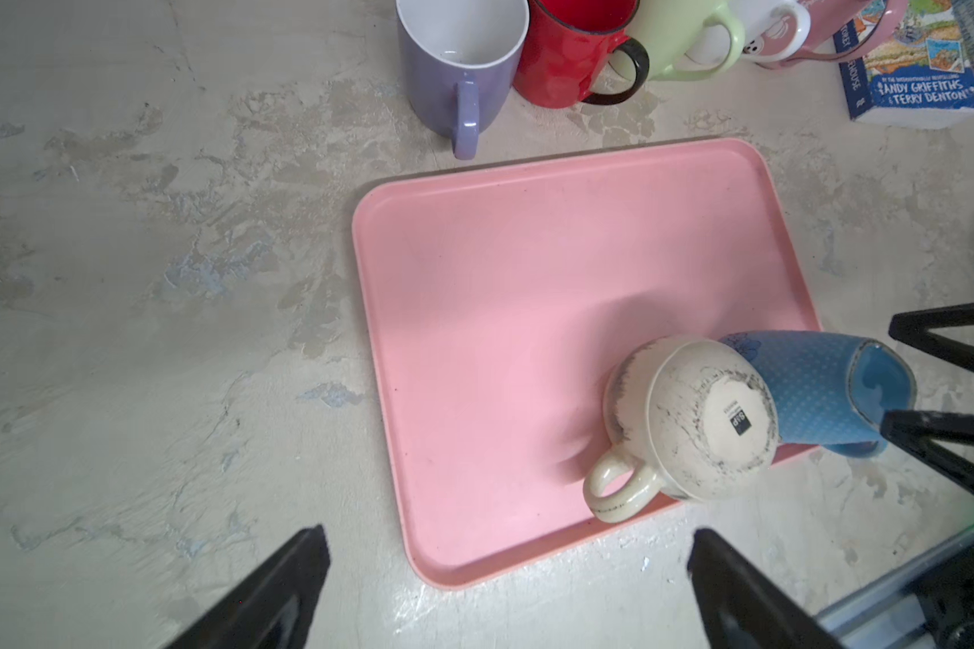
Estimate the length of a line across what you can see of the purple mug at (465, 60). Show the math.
Real size ≈ 7.9 cm
Endpoints: (401, 60), (519, 60)
Size in pixels = 519 − 401 = 118 px
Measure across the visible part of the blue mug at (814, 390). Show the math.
Real size ≈ 7.0 cm
Endpoints: (806, 443), (824, 332)
Size in pixels = √((824 − 806)² + (443 − 332)²) = 112 px
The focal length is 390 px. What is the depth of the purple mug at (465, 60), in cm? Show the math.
Distance from the camera = focal length × real size / size in pixels = 390 × 7.9 / 118 = 26.1 cm
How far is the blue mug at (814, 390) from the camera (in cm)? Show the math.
Distance from the camera = focal length × real size / size in pixels = 390 × 7.0 / 112 = 24.4 cm
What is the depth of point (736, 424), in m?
0.224
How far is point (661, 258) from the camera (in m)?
0.337
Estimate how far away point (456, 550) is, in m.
0.263
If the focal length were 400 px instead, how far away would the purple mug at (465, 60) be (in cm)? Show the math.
Distance from the camera = focal length × real size / size in pixels = 400 × 7.9 / 118 = 26.8 cm
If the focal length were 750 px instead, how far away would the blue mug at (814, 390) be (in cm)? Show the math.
Distance from the camera = focal length × real size / size in pixels = 750 × 7.0 / 112 = 46.9 cm
